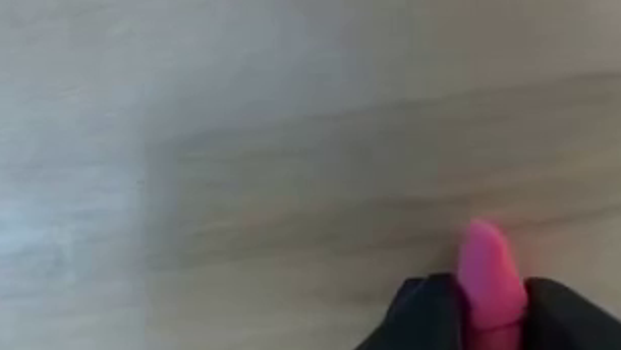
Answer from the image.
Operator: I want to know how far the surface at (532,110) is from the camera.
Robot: around 0.096 m
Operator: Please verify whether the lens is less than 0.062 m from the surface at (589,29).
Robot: no
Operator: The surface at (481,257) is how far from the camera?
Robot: around 0.096 m
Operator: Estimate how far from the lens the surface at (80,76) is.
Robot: around 0.113 m
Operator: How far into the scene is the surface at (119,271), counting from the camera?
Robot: around 0.117 m
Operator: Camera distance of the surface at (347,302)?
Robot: around 0.108 m
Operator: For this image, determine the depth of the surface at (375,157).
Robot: around 0.103 m
